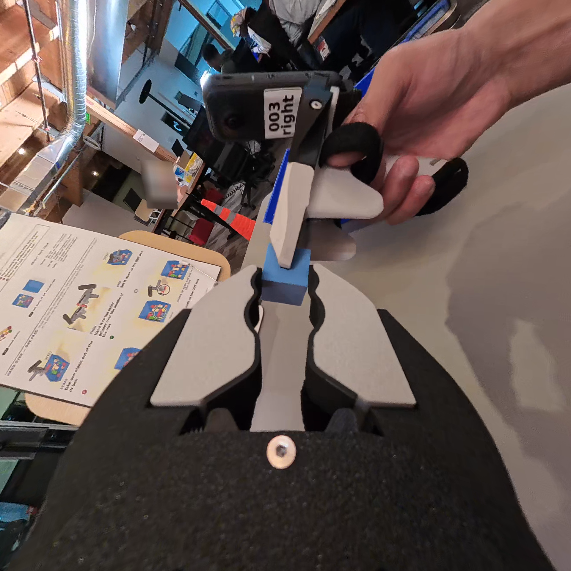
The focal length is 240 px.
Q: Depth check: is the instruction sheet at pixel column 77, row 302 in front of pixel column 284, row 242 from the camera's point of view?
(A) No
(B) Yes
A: (A)
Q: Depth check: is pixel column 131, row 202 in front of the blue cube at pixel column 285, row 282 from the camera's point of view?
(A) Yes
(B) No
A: (B)
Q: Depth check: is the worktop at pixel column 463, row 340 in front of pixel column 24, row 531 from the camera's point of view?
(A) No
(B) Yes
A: (B)
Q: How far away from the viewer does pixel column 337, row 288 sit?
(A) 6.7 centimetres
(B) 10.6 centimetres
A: (B)
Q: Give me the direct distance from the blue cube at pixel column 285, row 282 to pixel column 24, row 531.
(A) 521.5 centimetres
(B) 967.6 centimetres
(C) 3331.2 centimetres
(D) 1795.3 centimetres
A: (A)
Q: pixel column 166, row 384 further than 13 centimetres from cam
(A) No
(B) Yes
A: (A)
